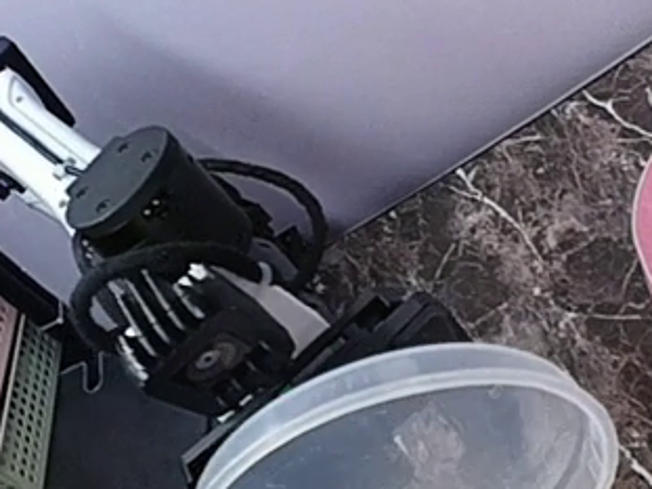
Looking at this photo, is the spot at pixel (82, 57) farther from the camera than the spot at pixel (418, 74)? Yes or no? No.
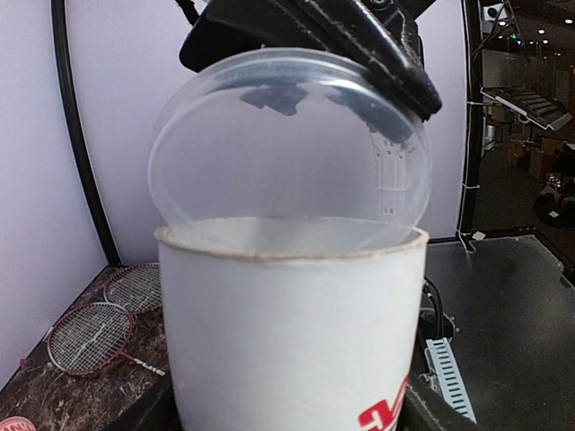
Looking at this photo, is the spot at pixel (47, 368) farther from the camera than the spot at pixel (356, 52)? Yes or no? Yes.
